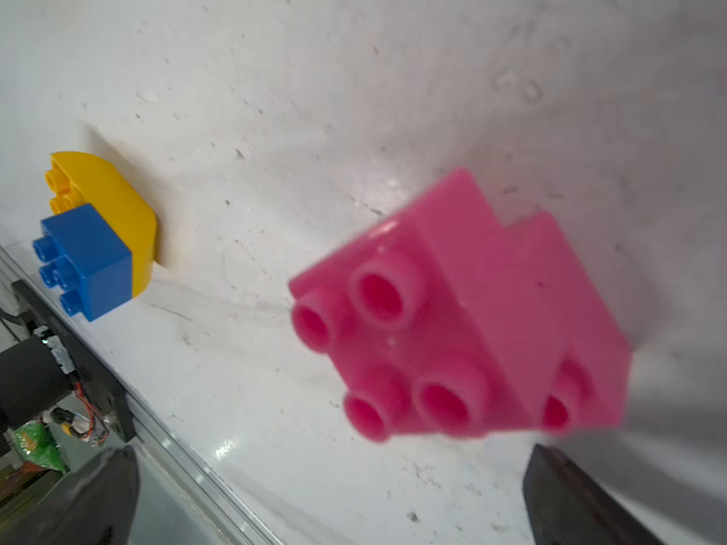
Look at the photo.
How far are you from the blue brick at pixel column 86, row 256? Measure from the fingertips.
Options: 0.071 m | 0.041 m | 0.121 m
0.121 m
